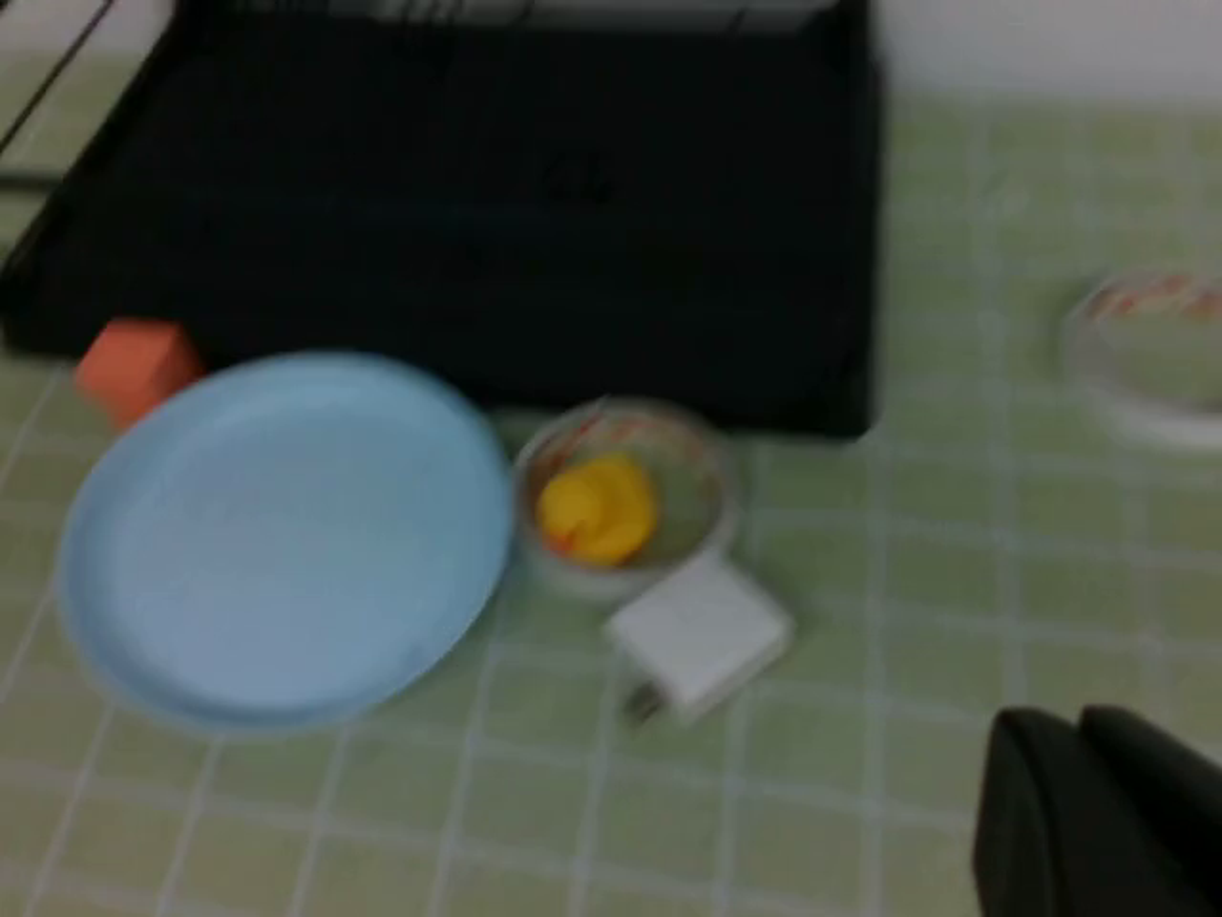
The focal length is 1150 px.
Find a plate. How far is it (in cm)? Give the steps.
Pixel: (287, 543)
Edges: (62, 544), (508, 544)
Apparent size = 508 − 62 = 446 px
True size ≈ 18.4 cm
Depth = focal length × true size / apparent size = 1150 × 18.4 / 446 = 47.4 cm
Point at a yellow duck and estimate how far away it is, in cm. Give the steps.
Pixel: (596, 511)
Edges: (545, 537), (651, 490)
Apparent size = √((651 − 545)² + (537 − 490)²) = 116 px
True size ≈ 4.6 cm
Depth = focal length × true size / apparent size = 1150 × 4.6 / 116 = 45.6 cm
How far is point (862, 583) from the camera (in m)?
0.45
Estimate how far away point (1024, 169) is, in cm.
58.7
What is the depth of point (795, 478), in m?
0.48
